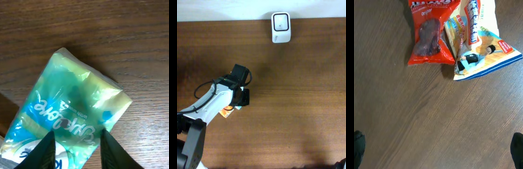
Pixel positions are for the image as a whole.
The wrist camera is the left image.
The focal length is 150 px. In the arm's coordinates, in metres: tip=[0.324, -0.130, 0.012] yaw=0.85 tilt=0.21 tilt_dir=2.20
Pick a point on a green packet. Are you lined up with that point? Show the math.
Green packet: at (69, 103)
Going straight down, the gripper lands at: (77, 138)
Offset right in the picture: about -0.005 m
Offset up in the picture: about 0.027 m
Picture right, in the arm's axes = (cos(yaw), sin(yaw)) = (cos(0.85), sin(0.85)) = (0.660, 0.751)
Picture up, in the arm's axes = (-sin(yaw), cos(yaw)) = (-0.751, 0.660)
Move = offset right * picture right + offset up * picture up = -0.005 * (0.660, 0.751) + 0.027 * (-0.751, 0.660) = (-0.024, 0.014) m
New position = tip + move = (0.324, -0.130) + (-0.024, 0.014) = (0.300, -0.116) m
Length of the move = sqrt((-0.024)^2 + 0.014^2) = 0.028 m
Lined up (within 0.02 m)? 0.028 >= 0.02, so no
